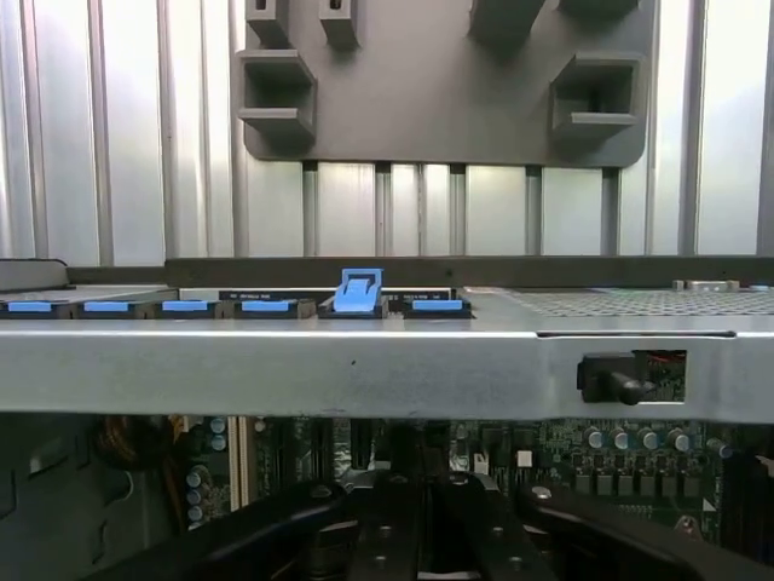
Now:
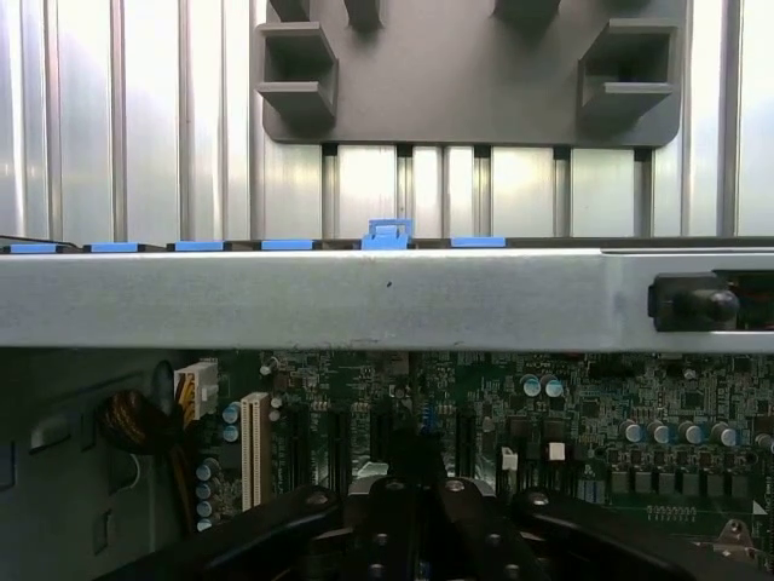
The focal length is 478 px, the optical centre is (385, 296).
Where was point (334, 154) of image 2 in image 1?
[314, 169]
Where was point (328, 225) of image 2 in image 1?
[309, 236]
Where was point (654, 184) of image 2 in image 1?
[621, 201]
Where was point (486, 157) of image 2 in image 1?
[462, 174]
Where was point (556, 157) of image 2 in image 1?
[529, 174]
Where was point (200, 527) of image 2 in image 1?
[191, 528]
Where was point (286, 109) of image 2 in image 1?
[266, 130]
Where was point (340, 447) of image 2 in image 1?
[323, 454]
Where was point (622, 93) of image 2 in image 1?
[588, 123]
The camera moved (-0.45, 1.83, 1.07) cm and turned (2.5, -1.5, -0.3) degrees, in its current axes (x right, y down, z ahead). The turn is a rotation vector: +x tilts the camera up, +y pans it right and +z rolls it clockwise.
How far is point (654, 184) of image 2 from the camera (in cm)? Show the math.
Match in image 1: (621, 201)
Lens distortion: small
With the camera's turn undone = (621, 201) rotated by (-2.5, 1.5, 0.3) degrees = (635, 223)
Shift in y = 223 - 184 = 39 px
Pixels from centre = 223 - 296 = -73 px
Depth = (focal length · move down - pixels from centre · move ahead) / shift = (478 · 1.83 - (-73) · 1.07) / 39 = (874.74 - (-78.11)) / 39 = 952.85 / 39 = 24.4 cm
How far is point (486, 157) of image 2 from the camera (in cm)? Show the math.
Match in image 1: (462, 174)
Lens distortion: small
With the camera's turn undone = (462, 174) rotated by (-2.5, 1.5, 0.3) degrees = (475, 196)
Shift in y = 196 - 157 = 39 px
Pixels from centre = 196 - 296 = -100 px
Depth = (focal length · move down - pixels from centre · move ahead) / shift = (478 · 1.83 - (-100) · 1.07) / 39 = (874.74 - (-107)) / 39 = 981.74 / 39 = 25.2 cm
